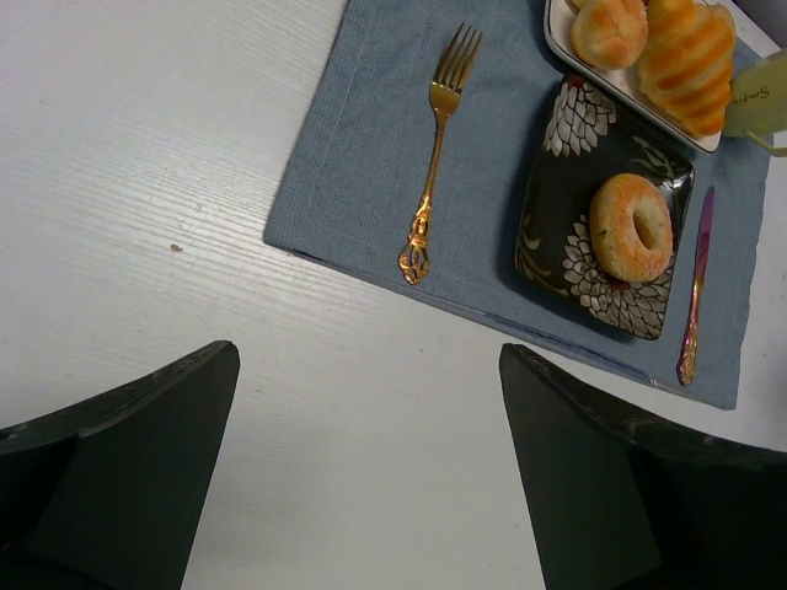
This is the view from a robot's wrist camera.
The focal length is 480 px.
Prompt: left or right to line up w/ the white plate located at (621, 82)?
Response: Right.

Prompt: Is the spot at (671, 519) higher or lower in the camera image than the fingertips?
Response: Lower.

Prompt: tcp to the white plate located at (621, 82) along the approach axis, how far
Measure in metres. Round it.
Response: Roughly 0.37 metres.

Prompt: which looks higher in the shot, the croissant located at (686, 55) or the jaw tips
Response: The croissant located at (686, 55).

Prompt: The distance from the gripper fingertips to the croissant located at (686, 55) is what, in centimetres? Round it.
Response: Roughly 45 centimetres.

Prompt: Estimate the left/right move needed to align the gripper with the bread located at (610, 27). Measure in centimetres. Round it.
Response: 19 centimetres right.

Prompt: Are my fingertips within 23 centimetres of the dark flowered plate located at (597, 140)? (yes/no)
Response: No.

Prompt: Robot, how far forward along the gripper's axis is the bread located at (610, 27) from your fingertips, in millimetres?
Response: Roughly 349 millimetres.

